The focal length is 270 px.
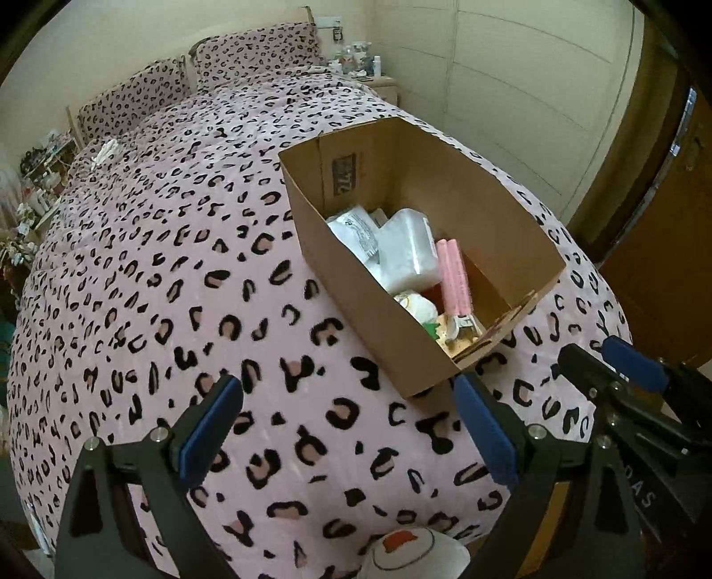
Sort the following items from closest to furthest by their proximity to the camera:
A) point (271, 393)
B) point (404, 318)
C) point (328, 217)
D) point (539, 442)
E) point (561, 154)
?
point (539, 442) → point (404, 318) → point (271, 393) → point (328, 217) → point (561, 154)

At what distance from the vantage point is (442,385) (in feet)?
0.92

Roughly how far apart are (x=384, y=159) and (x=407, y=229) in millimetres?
97

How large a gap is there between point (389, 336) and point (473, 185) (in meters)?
0.17

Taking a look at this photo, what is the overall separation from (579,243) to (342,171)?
143.8cm

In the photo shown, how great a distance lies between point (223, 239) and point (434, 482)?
0.43 m

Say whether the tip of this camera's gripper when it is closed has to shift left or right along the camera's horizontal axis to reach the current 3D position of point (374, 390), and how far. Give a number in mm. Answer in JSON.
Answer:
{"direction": "right", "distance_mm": 28}

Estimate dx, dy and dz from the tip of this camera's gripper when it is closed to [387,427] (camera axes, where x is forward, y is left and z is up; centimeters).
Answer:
(12.8, -4.1, -10.1)

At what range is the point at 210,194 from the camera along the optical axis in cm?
45.8

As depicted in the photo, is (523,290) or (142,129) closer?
(523,290)

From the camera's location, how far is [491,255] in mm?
250

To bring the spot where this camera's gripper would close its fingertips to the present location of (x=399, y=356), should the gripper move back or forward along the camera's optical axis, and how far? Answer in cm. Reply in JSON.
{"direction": "forward", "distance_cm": 8.2}

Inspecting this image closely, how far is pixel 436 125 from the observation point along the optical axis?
124.7 cm

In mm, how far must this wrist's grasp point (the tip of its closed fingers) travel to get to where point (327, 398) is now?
162

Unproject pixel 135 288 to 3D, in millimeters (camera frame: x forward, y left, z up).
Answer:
(351, 353, 14)

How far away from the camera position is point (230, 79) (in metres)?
1.02

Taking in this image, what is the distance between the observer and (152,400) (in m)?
0.26

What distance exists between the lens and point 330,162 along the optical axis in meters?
0.26

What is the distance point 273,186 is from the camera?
445 millimetres

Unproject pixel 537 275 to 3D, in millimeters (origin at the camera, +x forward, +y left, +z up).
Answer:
(204, -172, 19)

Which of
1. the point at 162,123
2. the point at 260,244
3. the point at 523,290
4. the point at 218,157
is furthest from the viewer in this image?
the point at 162,123

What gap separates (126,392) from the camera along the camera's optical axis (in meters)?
0.27

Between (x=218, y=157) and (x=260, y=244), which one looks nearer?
(x=260, y=244)

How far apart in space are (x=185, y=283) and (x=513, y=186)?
0.60 metres

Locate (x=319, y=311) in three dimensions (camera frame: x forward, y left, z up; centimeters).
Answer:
(32.1, 3.4, -1.8)

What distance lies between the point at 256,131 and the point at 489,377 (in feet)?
2.54
